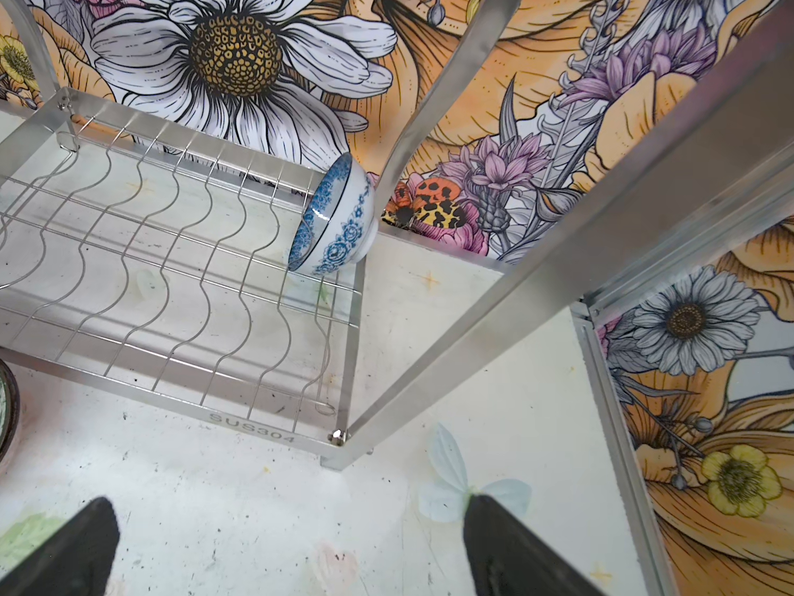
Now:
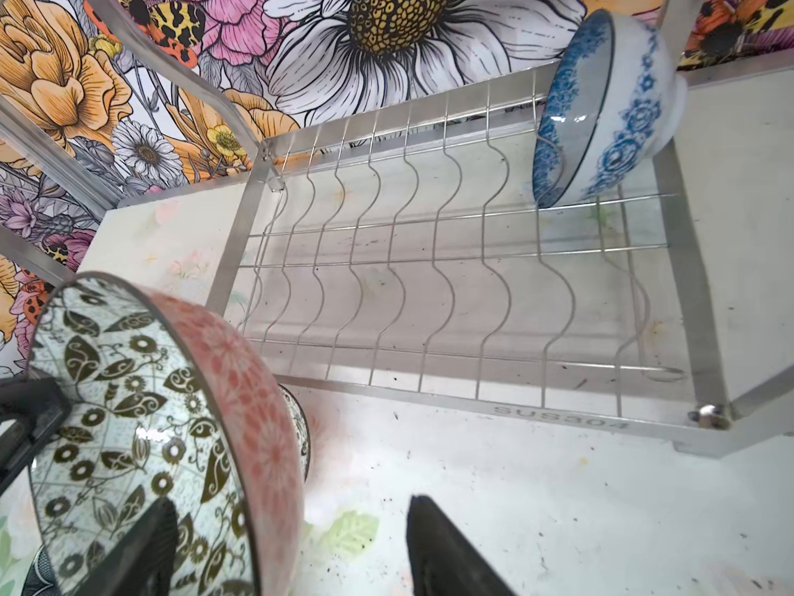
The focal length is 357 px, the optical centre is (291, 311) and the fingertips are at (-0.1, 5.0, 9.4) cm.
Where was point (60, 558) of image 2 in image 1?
out of view
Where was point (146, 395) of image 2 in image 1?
out of view
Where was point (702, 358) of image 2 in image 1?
[344, 402]
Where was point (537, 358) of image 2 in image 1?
[253, 382]
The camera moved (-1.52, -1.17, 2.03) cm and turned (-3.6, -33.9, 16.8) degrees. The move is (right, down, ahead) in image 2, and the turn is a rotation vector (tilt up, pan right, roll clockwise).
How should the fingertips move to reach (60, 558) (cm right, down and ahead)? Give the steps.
In image 1: out of view, so can't triangulate
Estimated depth ≈ 13.9 cm
Right of the camera ≈ -9.0 cm
Down from the camera ≈ 9.0 cm
Offset = (right, down, depth) - fingertips = (-9.0, 9.0, 13.9) - (-0.1, 5.0, 9.4) = (-8.9, 4.0, 4.5) cm
Between the fingers? no
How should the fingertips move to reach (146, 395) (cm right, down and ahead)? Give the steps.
In image 1: out of view, so can't triangulate
Estimated depth ≈ 15.2 cm
Right of the camera ≈ -6.1 cm
Down from the camera ≈ 3.3 cm
Offset = (right, down, depth) - fingertips = (-6.1, 3.3, 15.2) - (-0.1, 5.0, 9.4) = (-6.0, -1.7, 5.8) cm
Between the fingers? no
